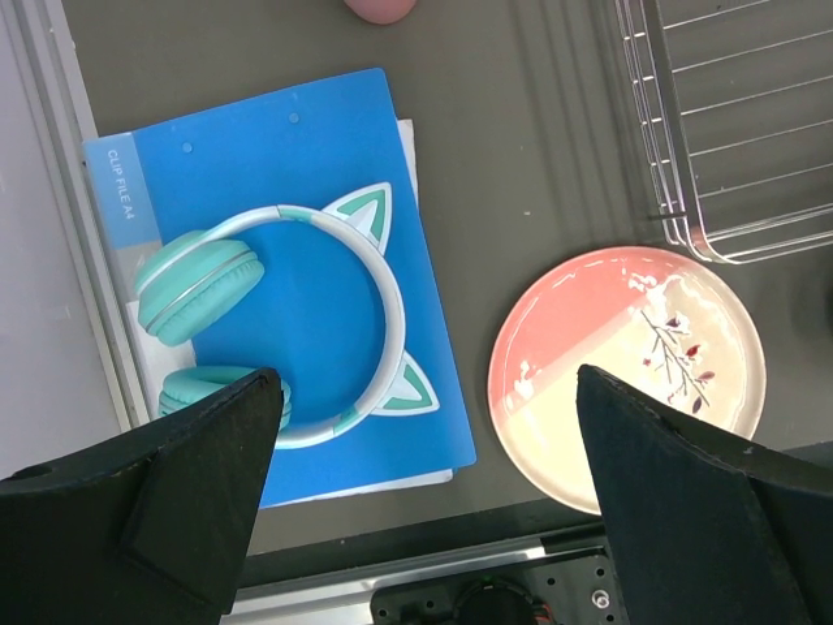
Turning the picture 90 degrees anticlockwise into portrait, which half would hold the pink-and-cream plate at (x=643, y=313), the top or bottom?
Top.
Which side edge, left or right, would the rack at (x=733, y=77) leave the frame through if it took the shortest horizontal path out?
Right.
